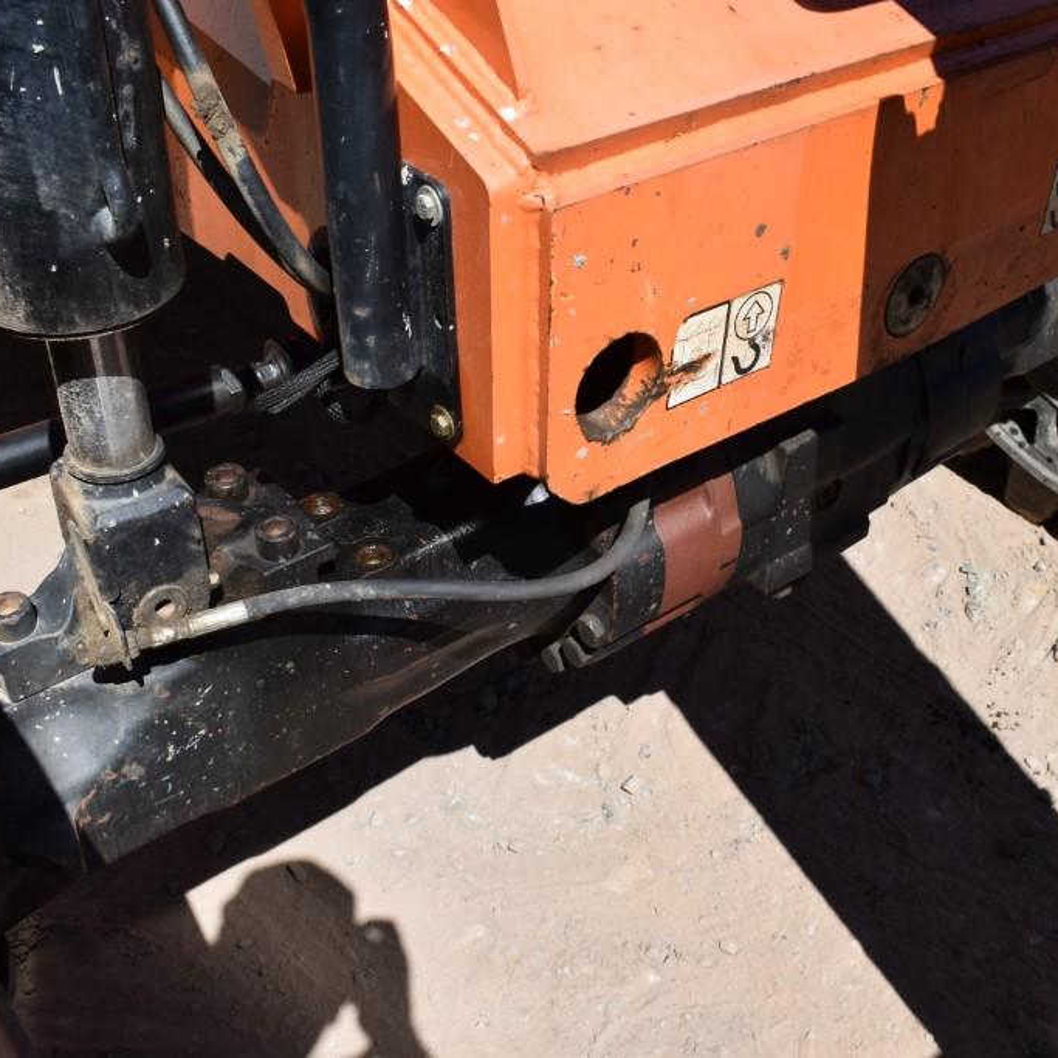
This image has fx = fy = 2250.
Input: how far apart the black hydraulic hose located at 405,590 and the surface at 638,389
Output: 0.28 meters
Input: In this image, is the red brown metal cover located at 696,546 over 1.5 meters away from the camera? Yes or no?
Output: Yes
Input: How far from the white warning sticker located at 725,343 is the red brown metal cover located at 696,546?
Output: 0.35 meters
